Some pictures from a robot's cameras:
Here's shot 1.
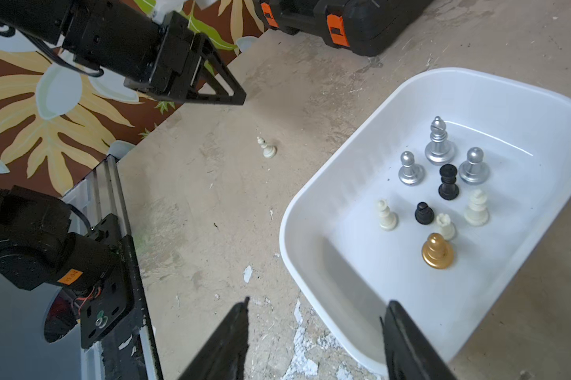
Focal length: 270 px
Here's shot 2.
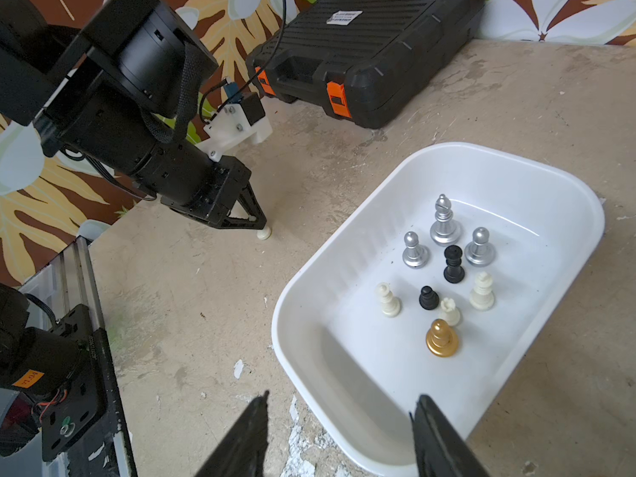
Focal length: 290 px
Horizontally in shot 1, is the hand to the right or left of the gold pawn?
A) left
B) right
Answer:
A
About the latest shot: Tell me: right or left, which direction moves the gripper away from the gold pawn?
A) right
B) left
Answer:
B
